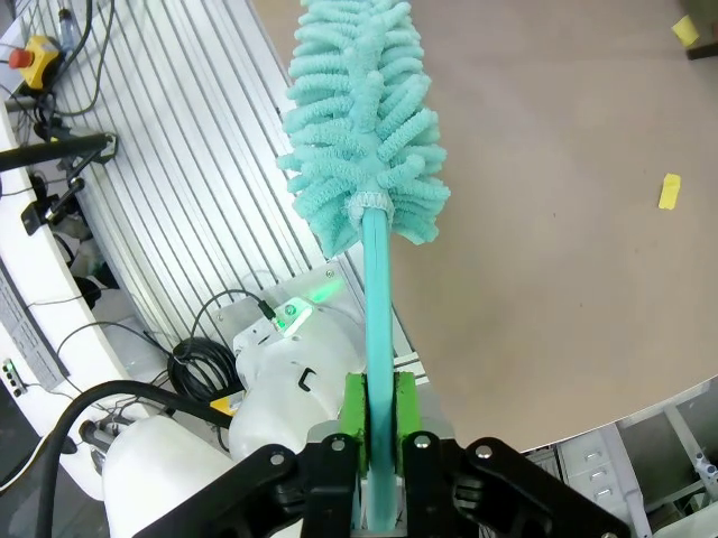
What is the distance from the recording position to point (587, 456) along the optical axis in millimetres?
1284

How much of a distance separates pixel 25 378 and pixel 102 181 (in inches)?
22.01

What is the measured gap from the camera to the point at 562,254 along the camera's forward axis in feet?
1.168

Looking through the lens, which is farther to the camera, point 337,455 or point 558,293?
point 558,293

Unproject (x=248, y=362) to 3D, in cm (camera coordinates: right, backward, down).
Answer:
(-13.9, -55.8, 11.5)

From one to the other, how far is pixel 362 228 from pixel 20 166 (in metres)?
0.426

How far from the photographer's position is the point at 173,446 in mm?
272

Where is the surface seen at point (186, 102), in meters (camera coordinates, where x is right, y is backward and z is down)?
(-0.223, -0.505, -0.248)

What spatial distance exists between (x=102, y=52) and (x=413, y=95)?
61.3cm

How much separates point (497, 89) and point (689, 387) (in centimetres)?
40.7

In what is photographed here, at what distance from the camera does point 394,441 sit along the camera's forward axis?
5.03 inches

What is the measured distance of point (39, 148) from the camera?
357 mm

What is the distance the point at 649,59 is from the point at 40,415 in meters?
1.299

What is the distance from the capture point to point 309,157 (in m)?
0.152

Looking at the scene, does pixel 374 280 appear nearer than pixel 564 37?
Yes

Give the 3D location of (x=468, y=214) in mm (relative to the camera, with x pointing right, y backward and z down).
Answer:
(114, -371, -62)

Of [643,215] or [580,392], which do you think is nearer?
[643,215]

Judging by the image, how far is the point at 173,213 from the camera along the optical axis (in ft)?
1.885

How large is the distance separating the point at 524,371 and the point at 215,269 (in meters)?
0.448

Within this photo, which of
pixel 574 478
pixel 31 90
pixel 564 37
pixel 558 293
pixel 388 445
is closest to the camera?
pixel 388 445

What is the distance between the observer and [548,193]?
0.339 metres

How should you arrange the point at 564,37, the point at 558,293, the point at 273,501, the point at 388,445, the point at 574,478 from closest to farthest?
the point at 273,501
the point at 388,445
the point at 564,37
the point at 558,293
the point at 574,478

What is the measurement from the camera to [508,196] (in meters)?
0.352
